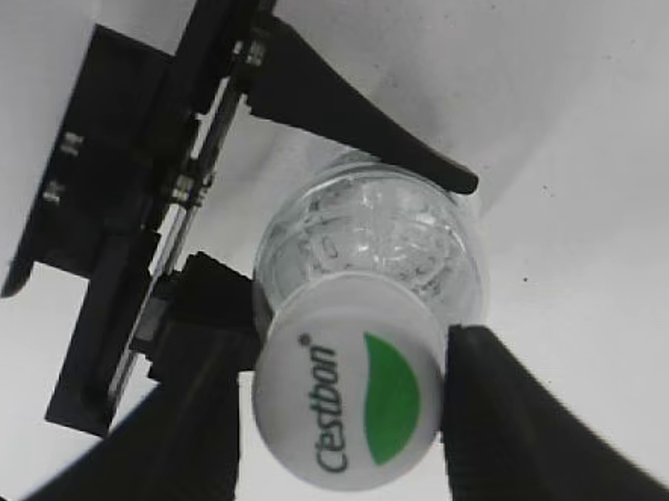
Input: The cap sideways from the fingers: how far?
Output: Should be 1 mm to the right.
